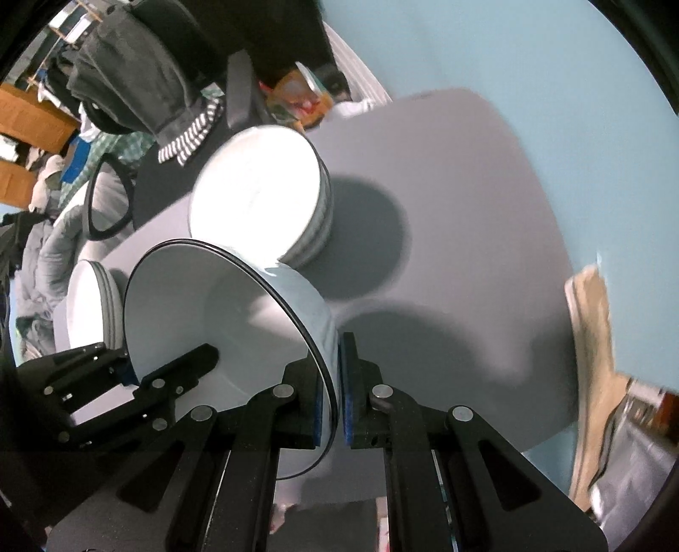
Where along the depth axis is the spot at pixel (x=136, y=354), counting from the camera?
Approx. 0.110 m
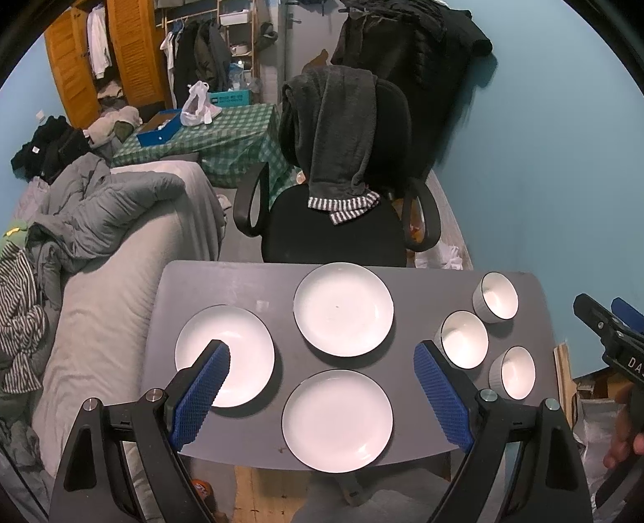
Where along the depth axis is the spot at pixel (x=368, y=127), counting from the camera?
Approx. 0.755 m
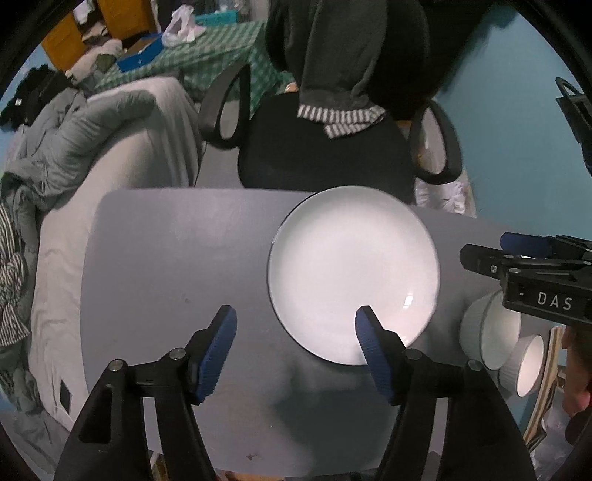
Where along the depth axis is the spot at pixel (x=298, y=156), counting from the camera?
Approx. 0.535 m
